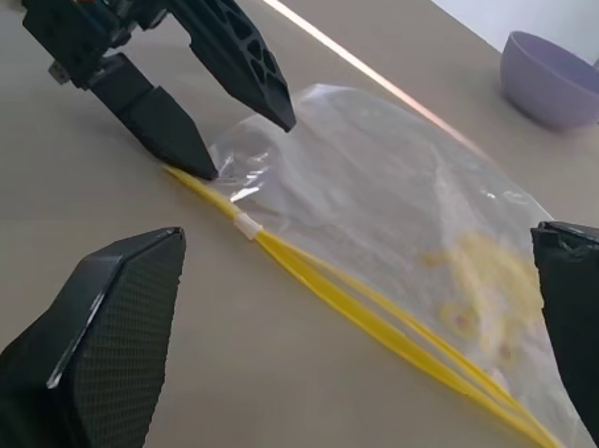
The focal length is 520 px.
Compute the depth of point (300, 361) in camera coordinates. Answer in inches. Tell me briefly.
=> From the viewpoint of this photo, point (300, 361) is 8.0 in away.
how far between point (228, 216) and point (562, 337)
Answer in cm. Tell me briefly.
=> The actual distance between point (228, 216) and point (562, 337) is close to 17.6 cm.
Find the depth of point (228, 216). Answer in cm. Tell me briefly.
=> The depth of point (228, 216) is 24.5 cm.
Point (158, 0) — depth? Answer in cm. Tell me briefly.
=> Point (158, 0) sits 20.2 cm from the camera.
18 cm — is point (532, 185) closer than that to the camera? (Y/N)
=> N.
